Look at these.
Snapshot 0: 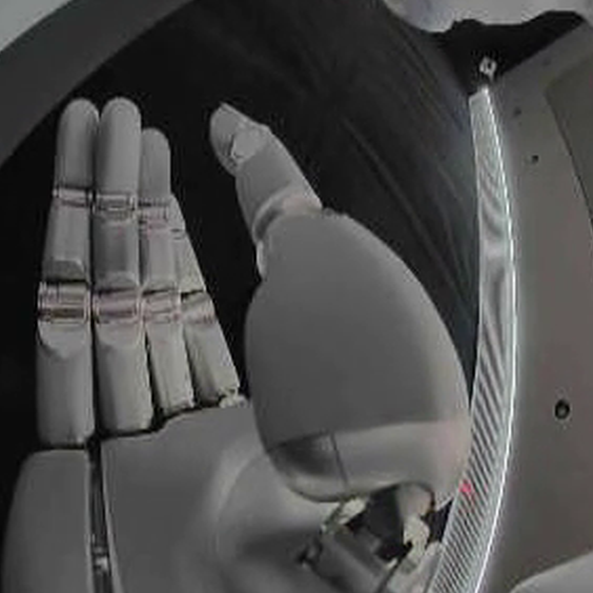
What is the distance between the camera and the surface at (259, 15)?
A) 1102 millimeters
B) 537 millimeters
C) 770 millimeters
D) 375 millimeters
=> C
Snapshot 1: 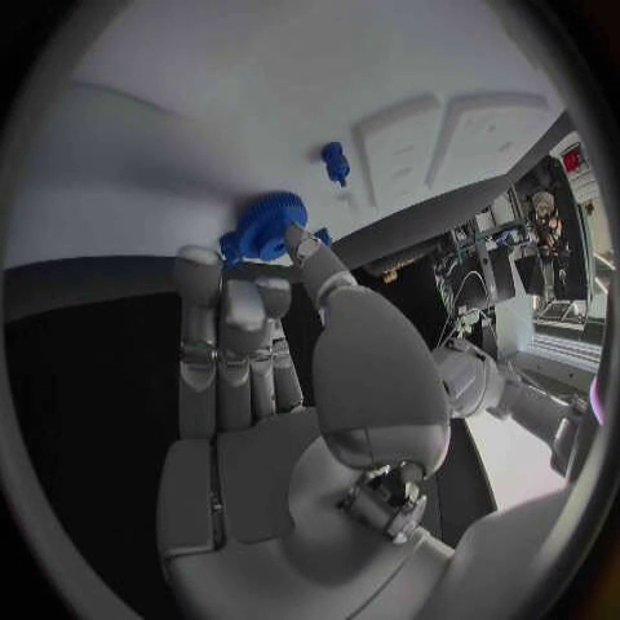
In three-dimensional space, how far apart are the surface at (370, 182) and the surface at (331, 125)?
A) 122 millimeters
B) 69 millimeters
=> B
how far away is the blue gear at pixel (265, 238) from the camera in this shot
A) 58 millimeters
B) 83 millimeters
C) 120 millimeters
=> C
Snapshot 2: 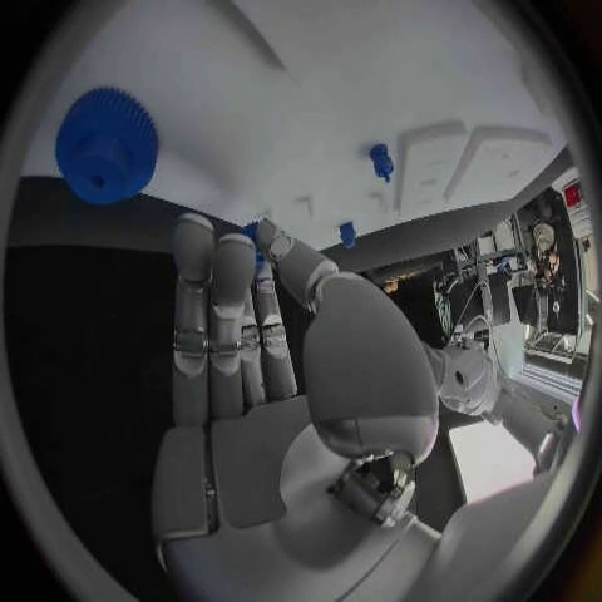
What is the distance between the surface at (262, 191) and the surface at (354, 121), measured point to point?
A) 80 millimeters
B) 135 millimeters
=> A
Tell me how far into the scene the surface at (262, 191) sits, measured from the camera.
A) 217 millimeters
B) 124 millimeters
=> B
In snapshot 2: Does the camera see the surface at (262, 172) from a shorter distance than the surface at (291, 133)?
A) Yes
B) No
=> B
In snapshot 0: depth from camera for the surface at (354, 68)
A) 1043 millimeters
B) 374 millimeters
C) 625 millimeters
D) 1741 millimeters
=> A
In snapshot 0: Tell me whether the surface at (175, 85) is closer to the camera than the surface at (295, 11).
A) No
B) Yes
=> B
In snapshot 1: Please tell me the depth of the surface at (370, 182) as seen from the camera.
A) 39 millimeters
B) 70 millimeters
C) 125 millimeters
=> C
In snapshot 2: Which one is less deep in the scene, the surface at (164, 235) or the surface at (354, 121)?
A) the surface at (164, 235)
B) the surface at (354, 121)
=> B
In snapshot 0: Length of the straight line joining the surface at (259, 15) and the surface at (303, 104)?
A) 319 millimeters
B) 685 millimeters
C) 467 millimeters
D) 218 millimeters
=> A
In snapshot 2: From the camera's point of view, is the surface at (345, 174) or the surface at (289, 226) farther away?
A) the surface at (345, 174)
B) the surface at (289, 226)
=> B
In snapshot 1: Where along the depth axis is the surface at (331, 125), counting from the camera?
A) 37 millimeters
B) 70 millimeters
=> B
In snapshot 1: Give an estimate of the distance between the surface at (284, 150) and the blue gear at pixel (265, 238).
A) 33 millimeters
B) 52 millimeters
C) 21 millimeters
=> B
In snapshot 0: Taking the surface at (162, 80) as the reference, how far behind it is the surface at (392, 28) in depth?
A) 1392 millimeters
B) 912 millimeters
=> B
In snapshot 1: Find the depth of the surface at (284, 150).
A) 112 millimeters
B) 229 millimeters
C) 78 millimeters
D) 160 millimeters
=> C
